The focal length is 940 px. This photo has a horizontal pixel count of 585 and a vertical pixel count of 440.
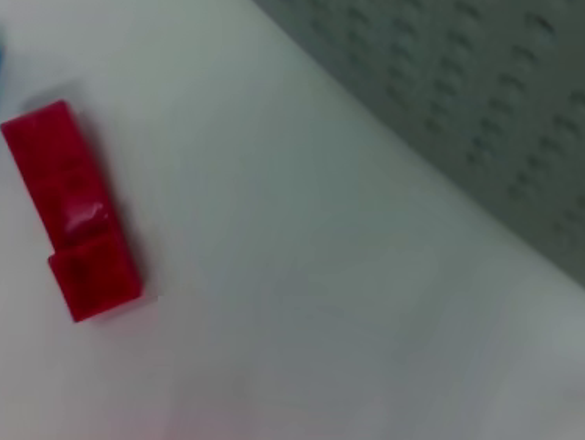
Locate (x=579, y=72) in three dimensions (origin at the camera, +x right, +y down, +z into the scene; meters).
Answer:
(0.037, -0.019, 0.120)

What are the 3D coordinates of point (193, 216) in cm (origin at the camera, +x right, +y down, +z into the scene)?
(-2.3, -0.1, 22.2)

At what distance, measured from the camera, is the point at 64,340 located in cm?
21.8

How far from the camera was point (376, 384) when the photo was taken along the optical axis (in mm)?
211

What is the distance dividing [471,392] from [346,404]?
0.028 m

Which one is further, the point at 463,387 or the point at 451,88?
the point at 463,387

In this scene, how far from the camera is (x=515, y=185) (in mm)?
174

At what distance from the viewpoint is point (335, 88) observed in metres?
0.225

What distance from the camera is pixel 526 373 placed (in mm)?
210

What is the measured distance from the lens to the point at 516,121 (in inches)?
5.83

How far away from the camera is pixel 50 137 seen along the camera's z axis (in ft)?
0.715

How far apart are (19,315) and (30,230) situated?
20mm

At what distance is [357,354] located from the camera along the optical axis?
21.3cm

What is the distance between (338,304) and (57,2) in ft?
0.337

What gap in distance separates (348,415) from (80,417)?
5.9 cm

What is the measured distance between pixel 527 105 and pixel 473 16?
0.018m

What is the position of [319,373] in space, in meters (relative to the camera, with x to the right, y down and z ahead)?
(0.006, 0.034, 0.213)

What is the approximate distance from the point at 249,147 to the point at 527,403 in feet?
0.281

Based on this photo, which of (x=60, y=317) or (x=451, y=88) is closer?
(x=451, y=88)

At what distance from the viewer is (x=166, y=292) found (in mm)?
219
